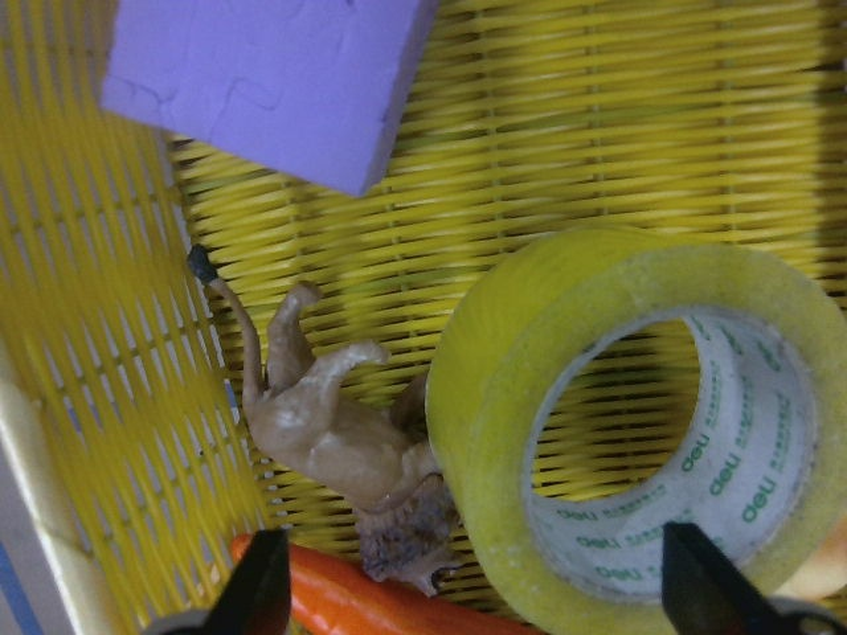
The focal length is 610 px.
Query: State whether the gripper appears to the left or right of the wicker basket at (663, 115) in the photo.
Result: left
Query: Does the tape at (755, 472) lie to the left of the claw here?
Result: nope
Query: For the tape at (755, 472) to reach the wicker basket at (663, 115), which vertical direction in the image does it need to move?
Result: up
